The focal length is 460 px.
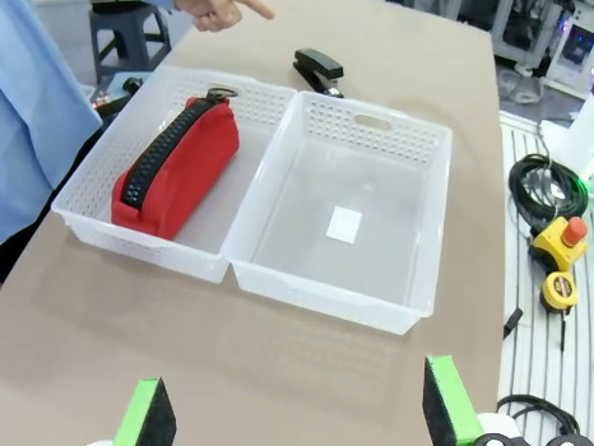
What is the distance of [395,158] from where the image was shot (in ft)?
2.135

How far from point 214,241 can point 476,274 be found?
328mm

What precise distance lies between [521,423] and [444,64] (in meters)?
0.646

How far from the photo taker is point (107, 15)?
1.595 metres

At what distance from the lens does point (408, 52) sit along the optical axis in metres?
0.844

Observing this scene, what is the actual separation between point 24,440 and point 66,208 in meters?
0.267

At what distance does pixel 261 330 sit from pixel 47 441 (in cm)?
26.2

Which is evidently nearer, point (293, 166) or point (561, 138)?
point (293, 166)

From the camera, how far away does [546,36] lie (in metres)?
2.175

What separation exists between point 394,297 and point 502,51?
2.437 m

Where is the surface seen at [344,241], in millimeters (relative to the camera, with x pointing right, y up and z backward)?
(59, -22, -565)

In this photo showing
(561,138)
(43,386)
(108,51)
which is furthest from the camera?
(108,51)

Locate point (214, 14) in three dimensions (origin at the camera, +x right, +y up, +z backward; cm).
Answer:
(-11.1, 29.4, -60.1)

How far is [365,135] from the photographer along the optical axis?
2.109ft

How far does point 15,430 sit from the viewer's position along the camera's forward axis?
393 millimetres

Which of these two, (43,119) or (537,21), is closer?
(43,119)

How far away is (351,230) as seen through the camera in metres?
0.577

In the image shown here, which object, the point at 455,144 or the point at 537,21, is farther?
the point at 537,21

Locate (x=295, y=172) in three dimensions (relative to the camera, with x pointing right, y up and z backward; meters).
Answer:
(-0.002, 0.068, -0.628)

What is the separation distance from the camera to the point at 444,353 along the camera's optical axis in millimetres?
488

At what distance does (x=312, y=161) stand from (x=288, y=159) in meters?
0.040

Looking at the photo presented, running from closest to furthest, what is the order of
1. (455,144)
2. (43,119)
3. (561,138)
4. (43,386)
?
(43,386) → (43,119) → (455,144) → (561,138)

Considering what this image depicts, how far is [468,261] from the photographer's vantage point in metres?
0.564
